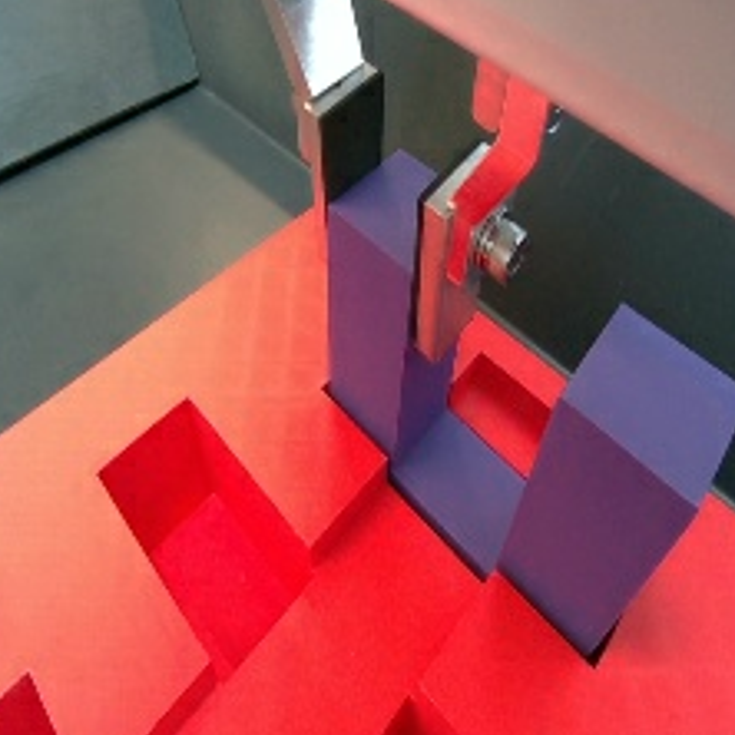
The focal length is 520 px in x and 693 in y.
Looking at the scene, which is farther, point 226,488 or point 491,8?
point 226,488

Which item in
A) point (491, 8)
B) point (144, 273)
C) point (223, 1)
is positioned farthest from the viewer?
point (223, 1)

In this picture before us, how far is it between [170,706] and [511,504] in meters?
0.109

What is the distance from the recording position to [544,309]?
0.261 meters

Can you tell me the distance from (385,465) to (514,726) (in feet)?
0.220

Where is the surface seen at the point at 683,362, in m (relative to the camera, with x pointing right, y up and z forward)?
(0.071, 0.001, 0.115)

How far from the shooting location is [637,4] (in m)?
0.063

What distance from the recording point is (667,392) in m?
0.110

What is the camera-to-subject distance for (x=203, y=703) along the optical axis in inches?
5.27

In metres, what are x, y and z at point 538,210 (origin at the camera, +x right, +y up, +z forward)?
(0.083, 0.058, 0.254)

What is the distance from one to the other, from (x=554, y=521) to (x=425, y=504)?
1.80 inches

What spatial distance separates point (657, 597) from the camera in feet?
0.468

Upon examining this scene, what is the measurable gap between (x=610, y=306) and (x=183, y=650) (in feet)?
0.685

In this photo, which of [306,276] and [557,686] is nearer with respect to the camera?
[557,686]

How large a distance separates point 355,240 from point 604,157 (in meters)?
0.149

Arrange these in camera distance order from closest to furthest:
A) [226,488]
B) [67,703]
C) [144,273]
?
[67,703]
[226,488]
[144,273]

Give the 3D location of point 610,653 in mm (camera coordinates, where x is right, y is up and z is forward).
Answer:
(64, -57, 134)

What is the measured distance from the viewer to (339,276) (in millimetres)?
149

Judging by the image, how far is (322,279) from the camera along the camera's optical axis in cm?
21.0

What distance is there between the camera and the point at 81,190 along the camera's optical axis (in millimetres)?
329

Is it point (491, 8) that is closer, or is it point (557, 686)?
point (491, 8)

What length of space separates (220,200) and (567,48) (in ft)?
0.945

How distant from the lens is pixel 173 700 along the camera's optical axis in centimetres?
12.6
